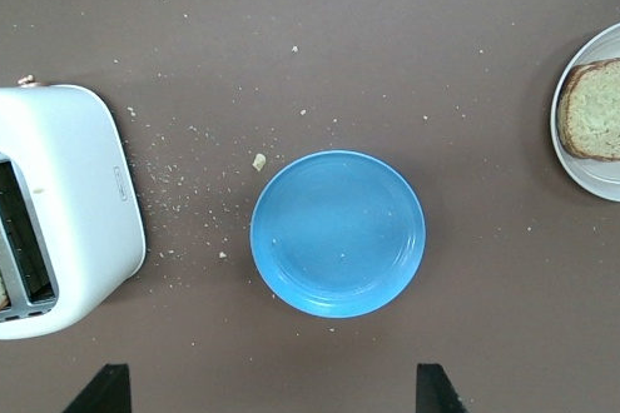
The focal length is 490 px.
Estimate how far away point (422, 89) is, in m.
0.54
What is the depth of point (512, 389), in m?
0.61
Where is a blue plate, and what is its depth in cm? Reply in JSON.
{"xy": [336, 234], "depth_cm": 56.6}
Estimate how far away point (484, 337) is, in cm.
59.5
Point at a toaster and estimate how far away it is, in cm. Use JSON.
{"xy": [39, 153], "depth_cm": 40.1}
